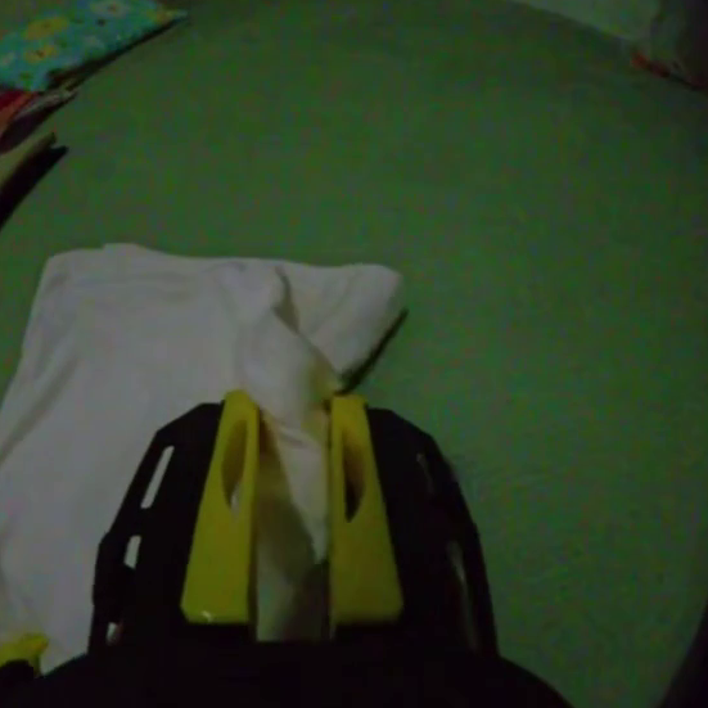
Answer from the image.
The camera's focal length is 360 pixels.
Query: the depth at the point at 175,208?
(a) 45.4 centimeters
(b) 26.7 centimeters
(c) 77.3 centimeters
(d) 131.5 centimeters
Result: b
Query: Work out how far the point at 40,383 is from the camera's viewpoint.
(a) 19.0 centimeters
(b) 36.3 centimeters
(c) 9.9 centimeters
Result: a
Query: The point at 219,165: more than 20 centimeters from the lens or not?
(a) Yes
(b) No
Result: a
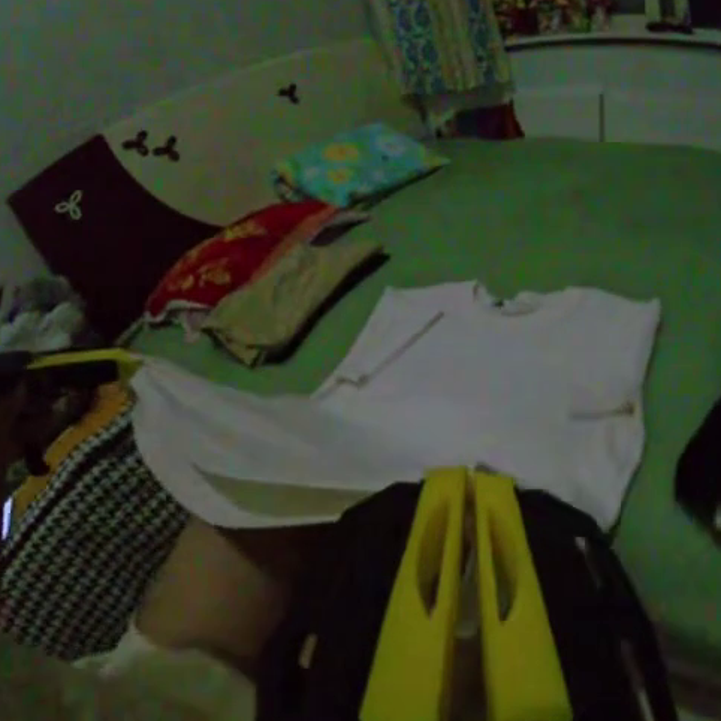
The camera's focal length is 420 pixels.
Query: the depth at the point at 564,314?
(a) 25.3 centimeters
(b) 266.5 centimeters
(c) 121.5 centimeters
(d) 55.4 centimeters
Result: d
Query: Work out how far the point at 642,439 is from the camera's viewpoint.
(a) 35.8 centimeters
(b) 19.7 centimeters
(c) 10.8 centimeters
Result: a
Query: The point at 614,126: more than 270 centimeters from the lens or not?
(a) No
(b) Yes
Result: a
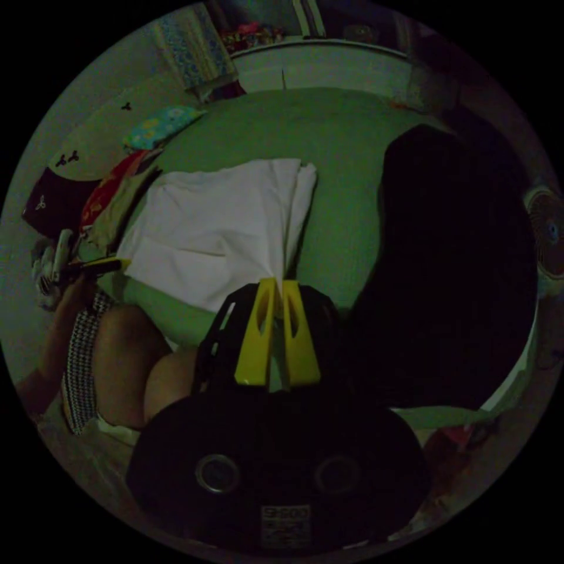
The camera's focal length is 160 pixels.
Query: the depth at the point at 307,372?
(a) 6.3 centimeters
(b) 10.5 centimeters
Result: a
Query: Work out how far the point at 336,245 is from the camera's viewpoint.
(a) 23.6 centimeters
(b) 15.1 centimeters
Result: a
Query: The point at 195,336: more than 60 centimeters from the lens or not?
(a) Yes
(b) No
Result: b
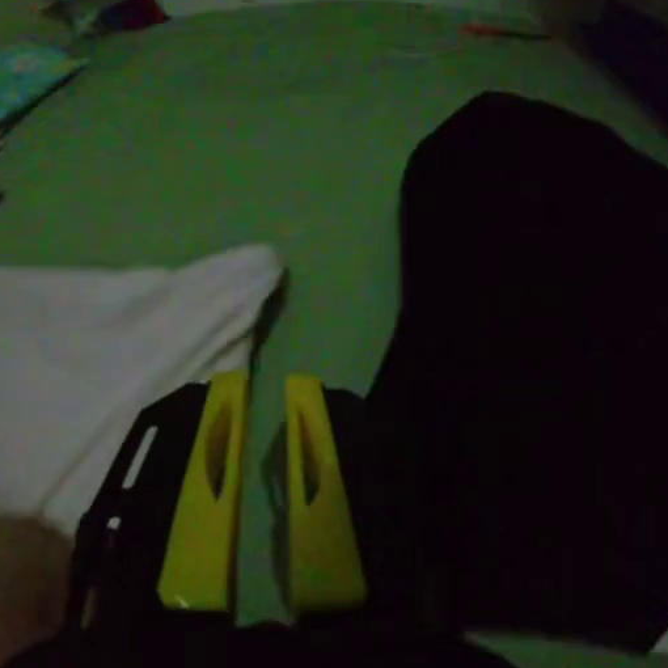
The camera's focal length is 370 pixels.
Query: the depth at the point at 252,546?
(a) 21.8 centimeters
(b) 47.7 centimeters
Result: a
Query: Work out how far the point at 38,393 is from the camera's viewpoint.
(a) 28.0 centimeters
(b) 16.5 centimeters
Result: a
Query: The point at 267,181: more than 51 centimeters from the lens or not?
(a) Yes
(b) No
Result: b
